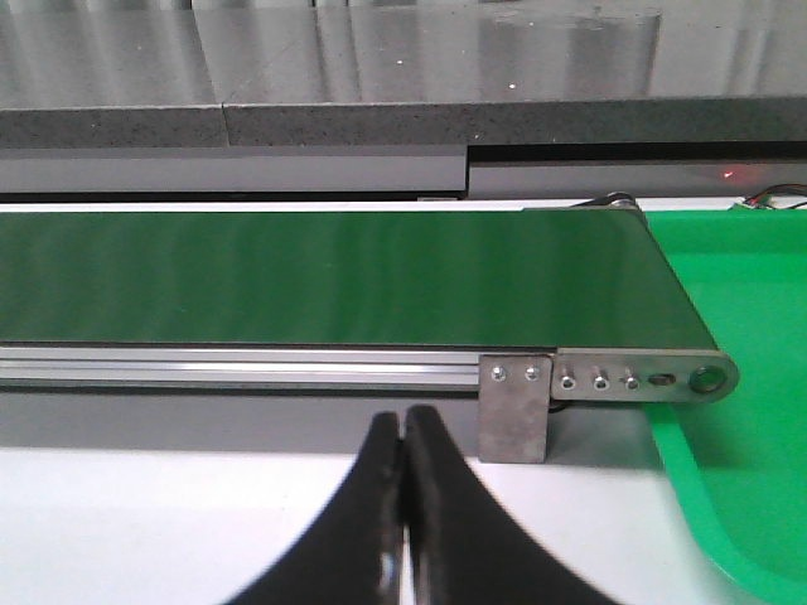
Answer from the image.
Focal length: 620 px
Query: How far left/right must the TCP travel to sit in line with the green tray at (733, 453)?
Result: 164 millimetres to the right.
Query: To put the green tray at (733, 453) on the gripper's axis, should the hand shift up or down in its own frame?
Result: Down.
